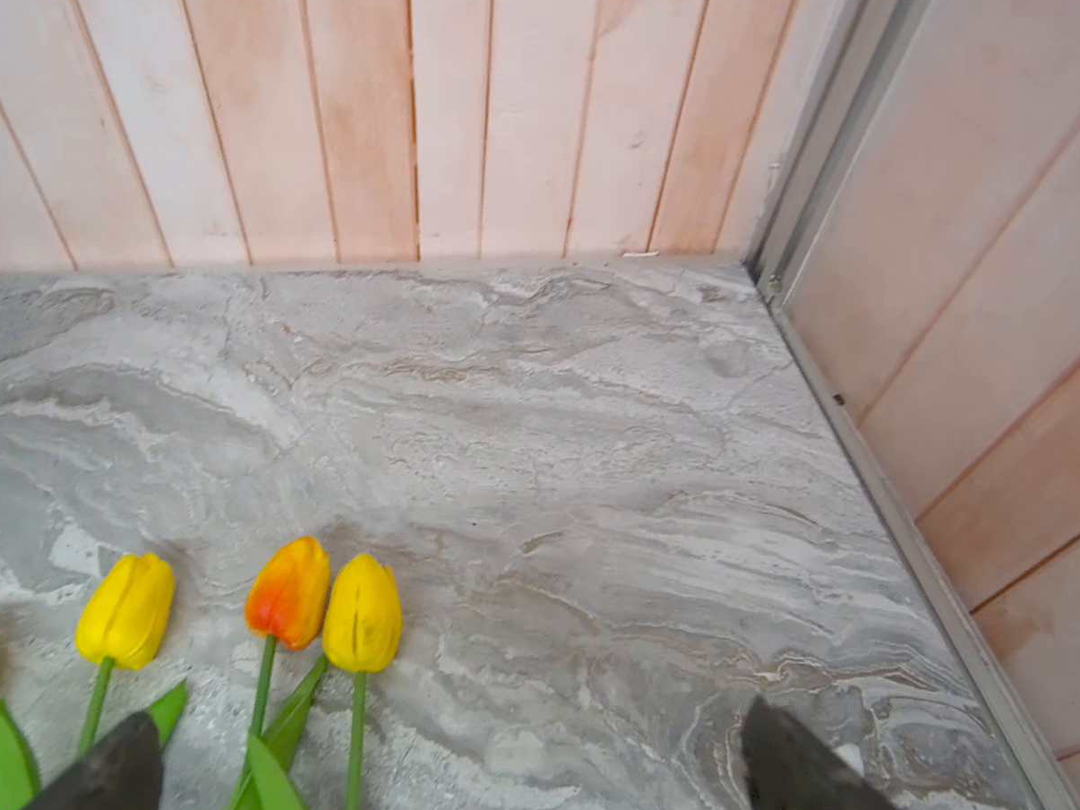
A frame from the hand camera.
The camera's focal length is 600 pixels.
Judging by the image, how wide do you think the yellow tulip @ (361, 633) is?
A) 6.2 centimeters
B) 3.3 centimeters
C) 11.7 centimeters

B)

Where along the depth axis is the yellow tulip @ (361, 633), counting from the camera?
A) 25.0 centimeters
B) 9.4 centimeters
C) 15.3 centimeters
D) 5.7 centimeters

A)

